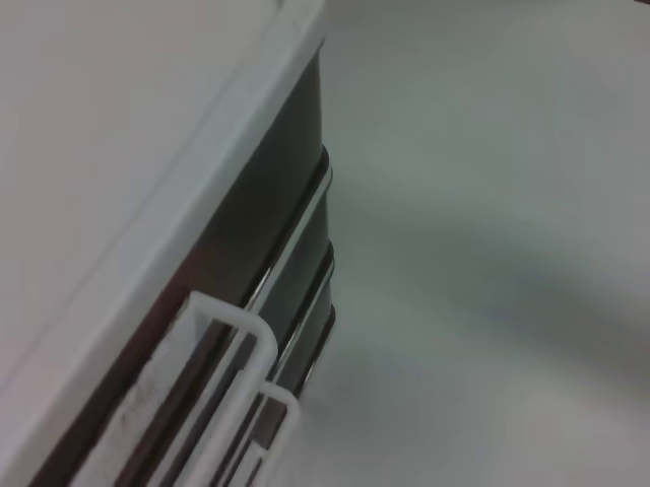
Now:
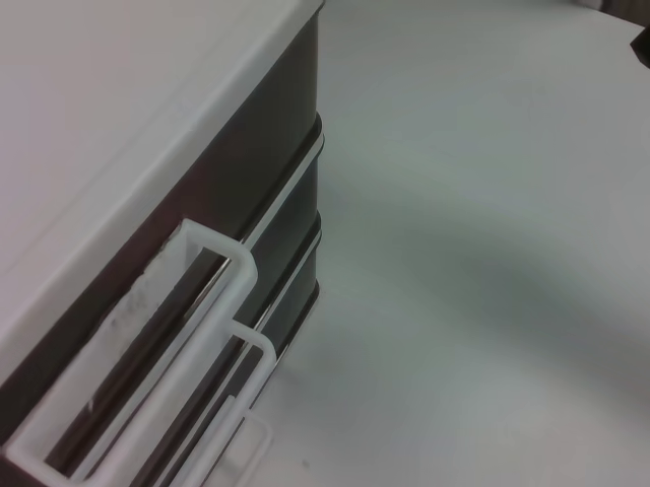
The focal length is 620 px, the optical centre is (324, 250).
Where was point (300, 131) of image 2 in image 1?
[306, 172]
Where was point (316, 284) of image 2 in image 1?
[332, 309]
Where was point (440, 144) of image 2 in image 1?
[449, 150]
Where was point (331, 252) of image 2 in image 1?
[345, 273]
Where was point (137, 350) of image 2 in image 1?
[151, 436]
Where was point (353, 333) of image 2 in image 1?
[374, 358]
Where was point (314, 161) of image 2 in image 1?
[323, 197]
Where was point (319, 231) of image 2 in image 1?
[332, 261]
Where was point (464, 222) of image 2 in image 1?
[481, 233]
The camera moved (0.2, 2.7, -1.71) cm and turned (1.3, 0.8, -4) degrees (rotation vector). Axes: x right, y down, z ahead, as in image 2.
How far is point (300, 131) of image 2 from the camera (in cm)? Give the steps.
Same point in image 1: (306, 172)
Lens distortion: small
Without the rotation = (306, 172) rotated by (-1.3, -0.8, 4) degrees = (302, 185)
Disparity in y = 185 - 131 = 54 px
Pixels from centre = 185 - 250 = -65 px
Depth = (focal length * move down - pixels from centre * move ahead) / disparity = (620 * 2.7 - (-65) * (-1.71)) / 54 = (1674 - 111.15) / 54 = 1562.85 / 54 = 28.9 cm
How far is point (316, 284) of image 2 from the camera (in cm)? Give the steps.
Same point in image 1: (332, 309)
Lens distortion: small
Without the rotation = (332, 309) rotated by (-1.3, -0.8, 4) degrees = (319, 323)
Disparity in y = 323 - 284 = 39 px
Pixels from centre = 323 - 250 = 73 px
Depth = (focal length * move down - pixels from centre * move ahead) / disparity = (620 * 2.7 - 73 * (-1.71)) / 39 = (1674 - (-124.83)) / 39 = 1798.83 / 39 = 46.1 cm
